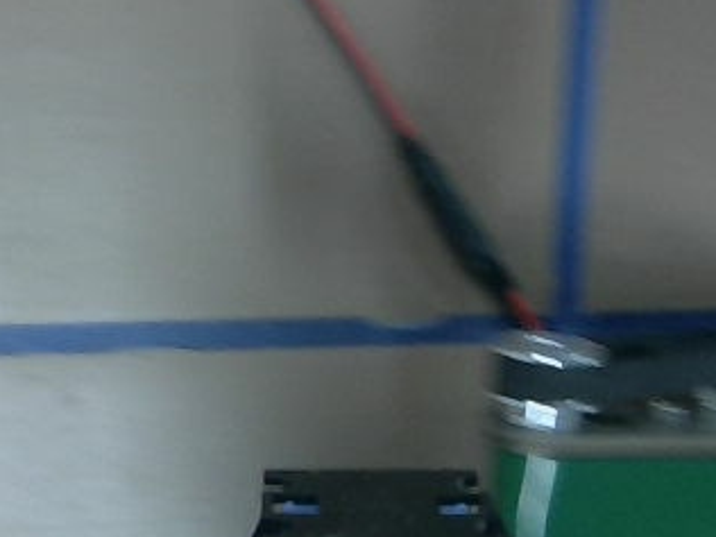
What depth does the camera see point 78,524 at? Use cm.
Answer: It's roughly 33.7 centimetres from the lens.
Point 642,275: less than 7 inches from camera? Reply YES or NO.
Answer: NO
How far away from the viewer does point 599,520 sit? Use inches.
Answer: Roughly 11.0 inches.
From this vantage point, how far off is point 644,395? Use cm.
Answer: About 29.5 centimetres.
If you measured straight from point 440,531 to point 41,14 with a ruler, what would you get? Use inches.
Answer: About 8.6 inches.
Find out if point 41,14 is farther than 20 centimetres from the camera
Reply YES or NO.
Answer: YES
